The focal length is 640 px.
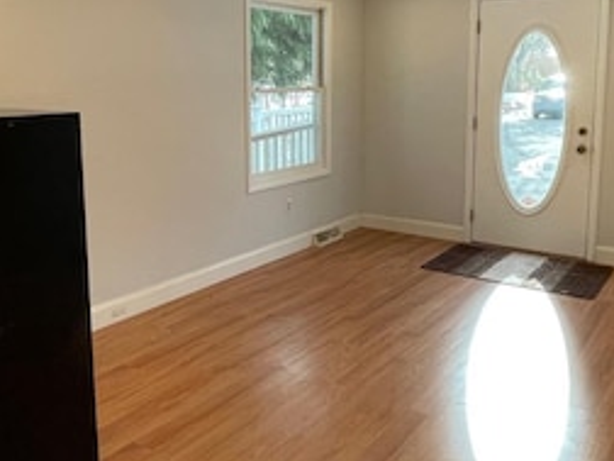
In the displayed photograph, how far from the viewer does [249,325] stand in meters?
3.89

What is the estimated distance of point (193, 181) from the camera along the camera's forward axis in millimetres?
4309

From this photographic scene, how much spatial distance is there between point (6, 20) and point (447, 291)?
3150 millimetres

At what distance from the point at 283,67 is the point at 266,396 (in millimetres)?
2903

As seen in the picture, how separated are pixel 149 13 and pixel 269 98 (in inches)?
54.8

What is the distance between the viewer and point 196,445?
8.87 feet

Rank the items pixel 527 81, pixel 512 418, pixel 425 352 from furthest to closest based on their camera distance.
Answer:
pixel 527 81 → pixel 425 352 → pixel 512 418

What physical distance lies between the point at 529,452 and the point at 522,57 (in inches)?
135

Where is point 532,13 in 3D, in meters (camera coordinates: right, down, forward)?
(1.78, -1.72, 4.90)

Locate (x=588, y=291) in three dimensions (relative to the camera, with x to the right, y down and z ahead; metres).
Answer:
(1.90, 0.39, 4.41)

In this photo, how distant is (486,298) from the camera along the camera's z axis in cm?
431

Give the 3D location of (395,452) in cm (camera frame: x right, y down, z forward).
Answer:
(35, 86, 265)

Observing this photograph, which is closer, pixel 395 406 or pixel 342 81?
pixel 395 406

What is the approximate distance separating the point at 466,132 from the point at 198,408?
3.51m

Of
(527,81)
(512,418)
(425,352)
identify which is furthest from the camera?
(527,81)

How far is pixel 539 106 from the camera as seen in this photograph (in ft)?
16.6

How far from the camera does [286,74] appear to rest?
5135 millimetres

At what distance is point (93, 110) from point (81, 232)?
1.61 metres

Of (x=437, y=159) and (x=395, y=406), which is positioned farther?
(x=437, y=159)

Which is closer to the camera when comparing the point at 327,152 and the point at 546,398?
the point at 546,398

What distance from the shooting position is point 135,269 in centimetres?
400

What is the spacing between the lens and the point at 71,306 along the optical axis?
2.20 metres

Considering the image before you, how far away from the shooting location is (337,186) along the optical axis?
5.82m
